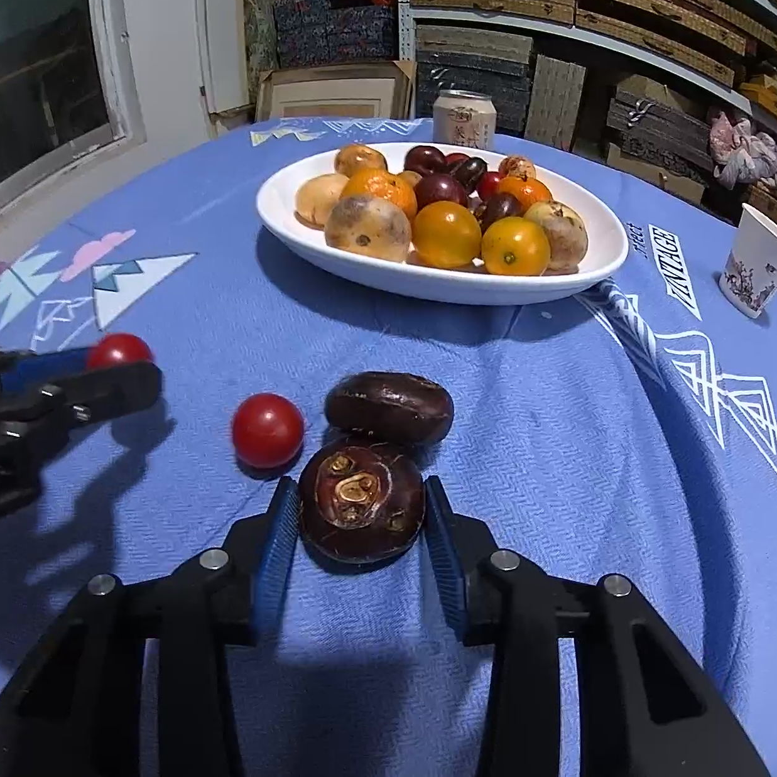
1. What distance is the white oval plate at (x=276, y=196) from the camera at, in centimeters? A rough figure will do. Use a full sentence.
From where the picture was taken, the white oval plate at (x=276, y=196) is about 24 centimeters away.
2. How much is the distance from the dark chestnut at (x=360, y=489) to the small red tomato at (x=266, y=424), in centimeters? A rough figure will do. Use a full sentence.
Between the dark chestnut at (x=360, y=489) and the small red tomato at (x=266, y=424), the distance is 4 centimeters.
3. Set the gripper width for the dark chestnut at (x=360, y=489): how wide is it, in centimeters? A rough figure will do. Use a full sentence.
The span of the dark chestnut at (x=360, y=489) from edge to edge is 4 centimeters.
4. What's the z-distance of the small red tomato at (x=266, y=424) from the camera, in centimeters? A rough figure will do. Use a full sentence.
From the viewpoint of this photo, the small red tomato at (x=266, y=424) is 13 centimeters away.
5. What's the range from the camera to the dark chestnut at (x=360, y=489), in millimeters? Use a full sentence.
The distance between the lens and the dark chestnut at (x=360, y=489) is 109 millimeters.
